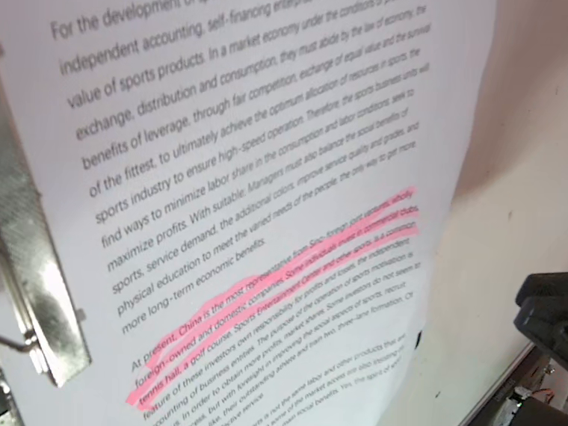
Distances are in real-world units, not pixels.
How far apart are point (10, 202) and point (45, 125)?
0.057ft

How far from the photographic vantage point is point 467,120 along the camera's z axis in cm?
26.5

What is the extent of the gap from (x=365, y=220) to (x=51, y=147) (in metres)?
0.14

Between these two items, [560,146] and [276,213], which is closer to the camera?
[276,213]

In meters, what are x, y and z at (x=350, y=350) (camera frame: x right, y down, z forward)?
(0.030, 0.062, 0.244)

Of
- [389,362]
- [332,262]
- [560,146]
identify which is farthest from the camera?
[560,146]

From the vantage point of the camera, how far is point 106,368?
134mm

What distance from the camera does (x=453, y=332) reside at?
0.35 m

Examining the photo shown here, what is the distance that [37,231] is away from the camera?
106mm

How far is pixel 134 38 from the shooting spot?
11.8 cm

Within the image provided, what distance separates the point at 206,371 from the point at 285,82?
92mm

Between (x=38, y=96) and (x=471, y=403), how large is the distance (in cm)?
43.6

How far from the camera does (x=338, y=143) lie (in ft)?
0.63

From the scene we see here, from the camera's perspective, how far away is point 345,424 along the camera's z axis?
0.27 m

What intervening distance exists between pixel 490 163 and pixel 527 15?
6.6 centimetres

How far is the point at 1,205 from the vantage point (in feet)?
0.33

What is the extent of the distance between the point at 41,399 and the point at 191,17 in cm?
10.0

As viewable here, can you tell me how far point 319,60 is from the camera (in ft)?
0.56

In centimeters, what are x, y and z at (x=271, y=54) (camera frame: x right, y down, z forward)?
(-0.5, -4.1, 15.4)

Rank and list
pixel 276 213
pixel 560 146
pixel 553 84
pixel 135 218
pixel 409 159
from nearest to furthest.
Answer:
pixel 135 218, pixel 276 213, pixel 409 159, pixel 553 84, pixel 560 146

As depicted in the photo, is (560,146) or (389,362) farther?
(560,146)

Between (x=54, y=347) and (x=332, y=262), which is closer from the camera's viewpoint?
(x=54, y=347)

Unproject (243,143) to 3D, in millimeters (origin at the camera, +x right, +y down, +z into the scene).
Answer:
(-13, -19, 154)
